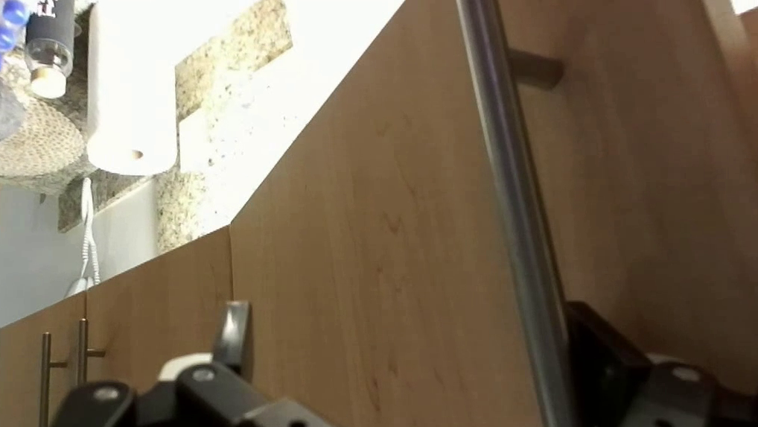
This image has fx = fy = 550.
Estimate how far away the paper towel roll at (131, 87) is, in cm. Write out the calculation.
Real size ≈ 15.1 cm
Edge pixels: (88, 87), (174, 87)
Size in the image = 174 − 88 = 86 px
Depth = focal length × real size / size in the image = 550 × 15.1 / 86 = 96.6 cm
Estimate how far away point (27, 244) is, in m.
1.633
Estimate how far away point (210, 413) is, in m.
0.103
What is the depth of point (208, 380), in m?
0.113
